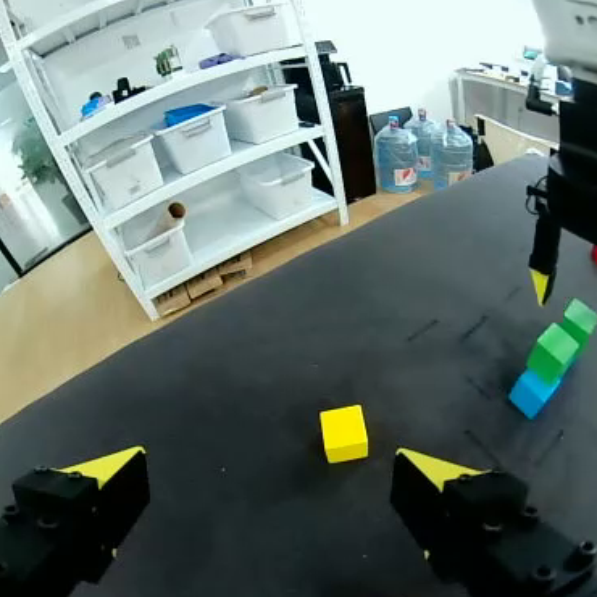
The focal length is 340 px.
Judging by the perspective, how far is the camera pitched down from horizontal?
42°.
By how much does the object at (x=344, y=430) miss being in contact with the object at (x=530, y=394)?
123 mm.
